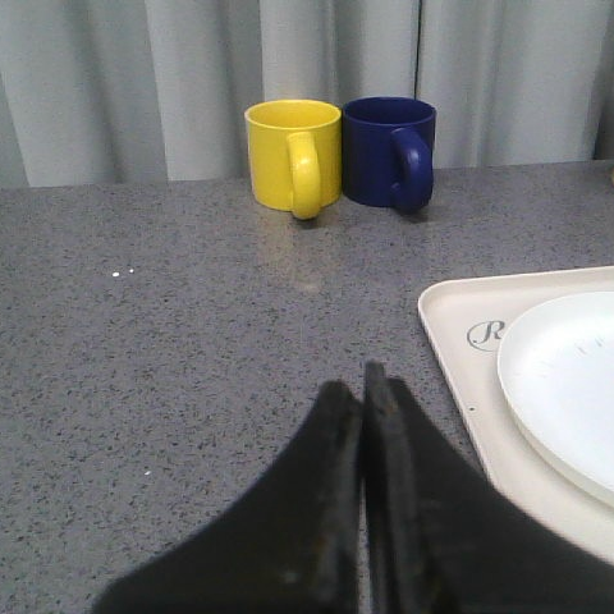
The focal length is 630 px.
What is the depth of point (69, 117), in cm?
60.8
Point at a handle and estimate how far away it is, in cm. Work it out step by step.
Location: (306, 184)
Opposite edges: (301, 132), (308, 217)
Size in pixels = √((308 - 301)² + (217 - 132)²) = 85 px
Actual size ≈ 7.3 cm
Depth = focal length × actual size / size in pixels = 630 × 7.3 / 85 = 54.1 cm
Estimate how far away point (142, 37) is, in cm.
59.3
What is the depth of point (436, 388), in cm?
37.6
